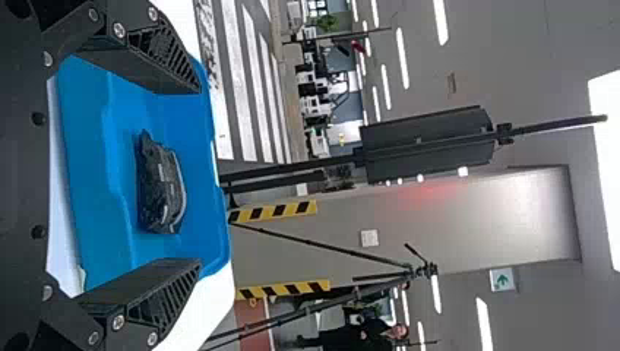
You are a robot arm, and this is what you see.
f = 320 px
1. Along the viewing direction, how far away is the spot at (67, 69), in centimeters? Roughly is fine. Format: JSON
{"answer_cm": 31}
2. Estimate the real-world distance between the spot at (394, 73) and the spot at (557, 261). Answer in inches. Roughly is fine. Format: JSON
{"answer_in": 193}
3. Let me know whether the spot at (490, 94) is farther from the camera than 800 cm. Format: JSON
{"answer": false}
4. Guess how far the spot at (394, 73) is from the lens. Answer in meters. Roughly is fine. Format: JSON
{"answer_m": 6.57}
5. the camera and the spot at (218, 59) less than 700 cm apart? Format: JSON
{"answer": true}
